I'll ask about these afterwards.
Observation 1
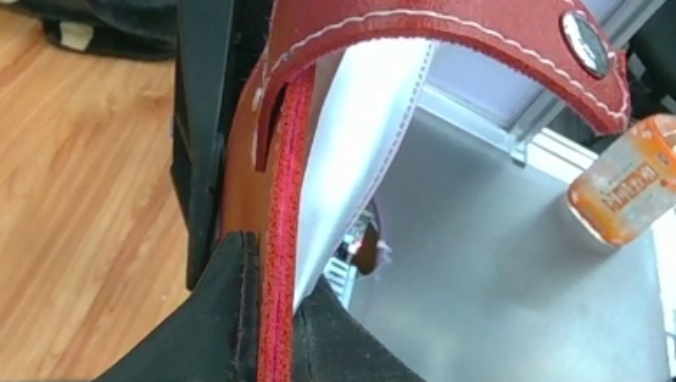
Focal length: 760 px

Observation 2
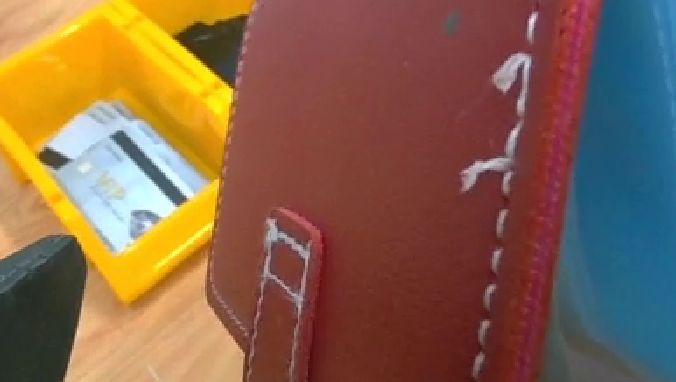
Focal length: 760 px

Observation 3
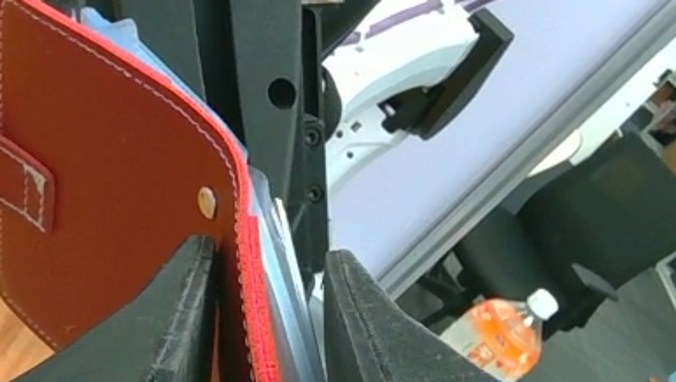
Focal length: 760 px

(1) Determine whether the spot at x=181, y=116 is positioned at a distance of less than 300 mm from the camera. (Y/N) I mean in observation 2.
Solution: N
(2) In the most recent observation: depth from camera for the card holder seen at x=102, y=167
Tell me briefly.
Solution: Depth: 157 mm.
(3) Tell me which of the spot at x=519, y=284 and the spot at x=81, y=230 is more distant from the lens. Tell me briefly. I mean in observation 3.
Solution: The spot at x=519, y=284.
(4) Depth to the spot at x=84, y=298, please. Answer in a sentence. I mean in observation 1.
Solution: It's roughly 609 mm from the lens.
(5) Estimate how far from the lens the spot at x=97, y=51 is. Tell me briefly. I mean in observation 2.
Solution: Estimated at 527 mm.
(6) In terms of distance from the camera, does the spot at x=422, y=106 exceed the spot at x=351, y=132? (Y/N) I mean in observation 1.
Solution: Y
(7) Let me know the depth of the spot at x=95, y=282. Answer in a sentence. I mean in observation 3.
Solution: It's roughly 173 mm from the lens.
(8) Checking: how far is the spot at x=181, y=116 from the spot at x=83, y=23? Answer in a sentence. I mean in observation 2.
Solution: I get 96 mm.
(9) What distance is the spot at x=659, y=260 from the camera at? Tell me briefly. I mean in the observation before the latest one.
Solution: About 70 mm from the camera.
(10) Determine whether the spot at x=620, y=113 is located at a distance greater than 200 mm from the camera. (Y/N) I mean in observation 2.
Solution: N
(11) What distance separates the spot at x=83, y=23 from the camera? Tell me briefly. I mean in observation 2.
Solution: Somewhere near 508 mm.
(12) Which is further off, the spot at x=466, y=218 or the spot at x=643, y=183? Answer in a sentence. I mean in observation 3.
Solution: The spot at x=643, y=183 sits farther back.
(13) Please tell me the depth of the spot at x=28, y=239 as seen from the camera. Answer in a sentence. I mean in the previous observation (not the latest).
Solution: The depth is 500 mm.
